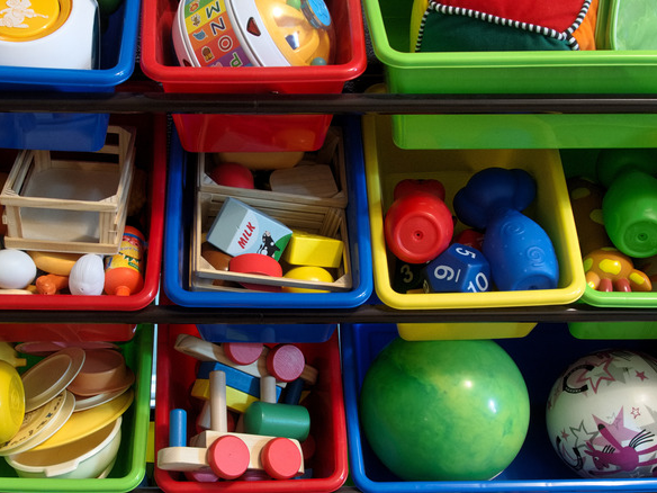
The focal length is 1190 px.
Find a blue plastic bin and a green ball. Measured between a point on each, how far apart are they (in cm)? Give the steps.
Blue plastic bin: pixel (262, 298), depth ≈ 112.3 cm
Green ball: pixel (443, 409), depth ≈ 119.9 cm
Difference in the image plane ≈ 21.6 cm
Depth difference = 119.9 - 112.3 = 7.6 cm
Straight-line distance = √(difference in the image plane² + depth difference²) = √(21.6² + 7.6²) = 22.9 cm
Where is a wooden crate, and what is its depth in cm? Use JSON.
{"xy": [285, 216], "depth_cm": 122.2}
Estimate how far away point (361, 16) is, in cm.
108.2
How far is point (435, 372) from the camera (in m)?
1.21
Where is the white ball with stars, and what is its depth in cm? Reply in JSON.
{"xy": [619, 415], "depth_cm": 122.2}
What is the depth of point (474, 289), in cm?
114.5
